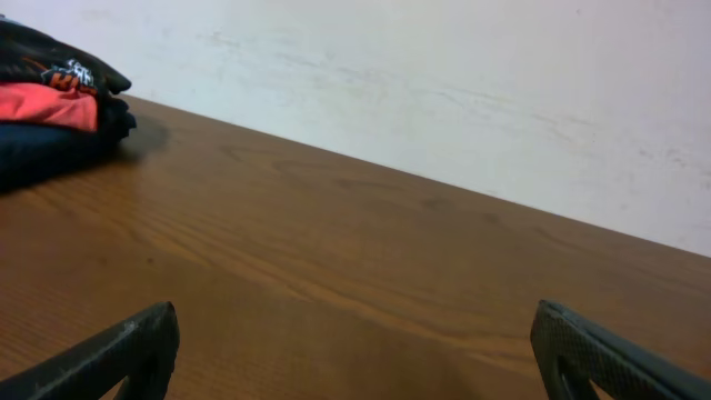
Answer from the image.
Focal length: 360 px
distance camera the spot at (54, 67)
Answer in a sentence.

From the lens, the spot at (54, 67) is about 39.9 cm away.

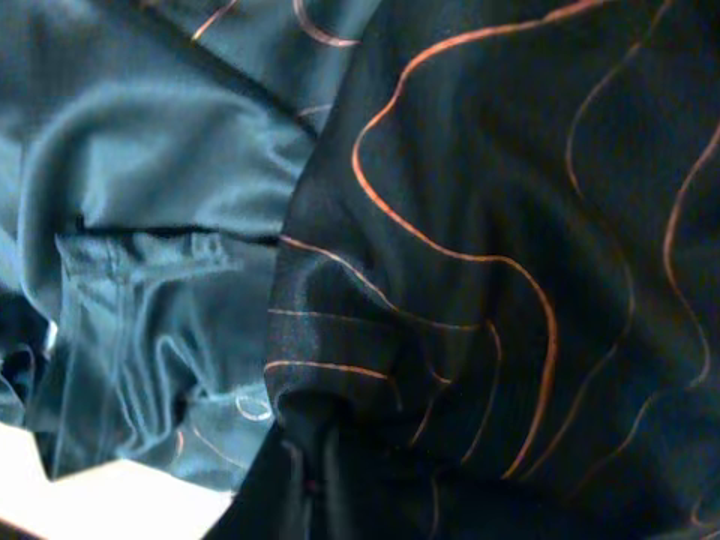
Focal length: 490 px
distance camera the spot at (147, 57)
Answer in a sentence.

From the lens, the spot at (147, 57) is about 12.8 cm away.

